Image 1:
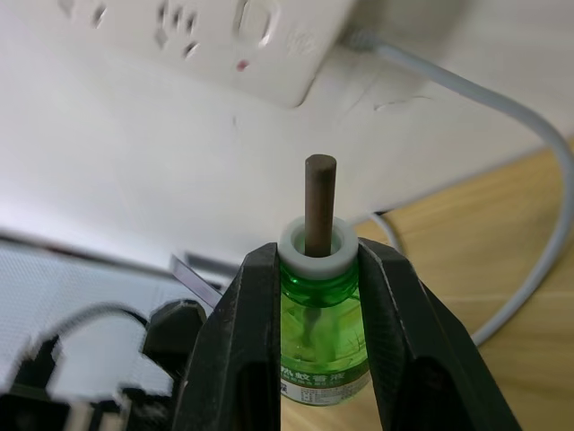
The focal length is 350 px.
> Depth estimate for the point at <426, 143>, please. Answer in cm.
25.4
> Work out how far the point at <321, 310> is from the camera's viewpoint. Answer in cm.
9.2
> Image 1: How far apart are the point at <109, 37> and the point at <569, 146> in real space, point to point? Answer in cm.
25.1
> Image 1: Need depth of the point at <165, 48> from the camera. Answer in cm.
16.7
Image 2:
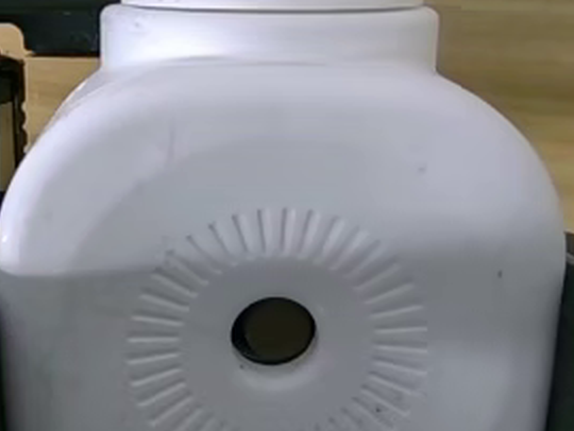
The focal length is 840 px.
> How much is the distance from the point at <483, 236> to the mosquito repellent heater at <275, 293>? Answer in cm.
2.0
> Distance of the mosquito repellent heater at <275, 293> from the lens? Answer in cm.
8.1
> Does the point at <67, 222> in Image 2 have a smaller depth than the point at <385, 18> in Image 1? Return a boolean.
True
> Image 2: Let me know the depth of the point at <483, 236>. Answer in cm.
8.0
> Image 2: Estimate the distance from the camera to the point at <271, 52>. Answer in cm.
7.9
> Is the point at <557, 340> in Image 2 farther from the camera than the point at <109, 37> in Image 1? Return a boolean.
False
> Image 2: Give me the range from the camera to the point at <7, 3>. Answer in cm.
14.5
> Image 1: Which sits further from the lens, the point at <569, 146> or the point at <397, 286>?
point at <569, 146>
